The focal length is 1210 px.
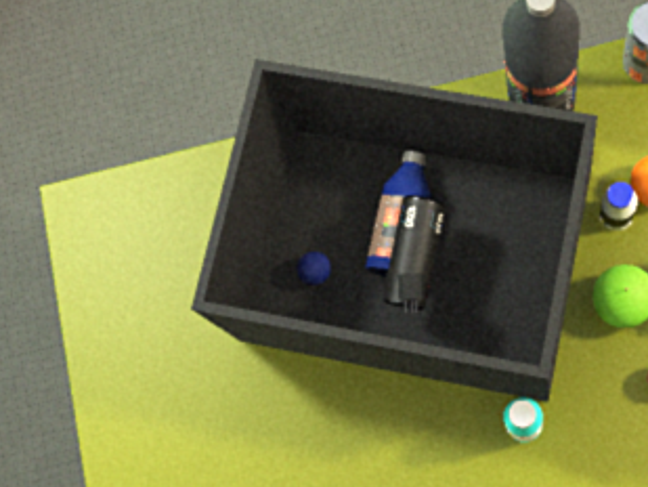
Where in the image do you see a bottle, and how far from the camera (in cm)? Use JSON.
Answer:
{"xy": [542, 49], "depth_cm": 131.9}

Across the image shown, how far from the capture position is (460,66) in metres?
2.533

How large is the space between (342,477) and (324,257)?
27.5 cm

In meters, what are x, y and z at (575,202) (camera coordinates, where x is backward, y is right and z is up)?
(-1.302, 0.275, 0.045)

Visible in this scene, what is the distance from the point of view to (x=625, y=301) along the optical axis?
1415 millimetres

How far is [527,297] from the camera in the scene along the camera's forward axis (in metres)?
1.505

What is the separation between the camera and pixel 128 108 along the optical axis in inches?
104.10

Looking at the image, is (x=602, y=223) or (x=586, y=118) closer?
(x=586, y=118)

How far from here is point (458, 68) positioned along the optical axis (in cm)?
253.3

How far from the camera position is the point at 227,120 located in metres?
2.597

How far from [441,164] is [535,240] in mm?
160

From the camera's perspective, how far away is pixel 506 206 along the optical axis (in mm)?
1538

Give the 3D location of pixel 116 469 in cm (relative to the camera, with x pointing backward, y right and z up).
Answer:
(-155.0, -25.9, -28.3)

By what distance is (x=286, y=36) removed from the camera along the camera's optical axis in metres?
2.620

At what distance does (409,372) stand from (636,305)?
0.289 m

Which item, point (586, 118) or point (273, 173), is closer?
point (586, 118)

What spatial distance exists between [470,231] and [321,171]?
214mm
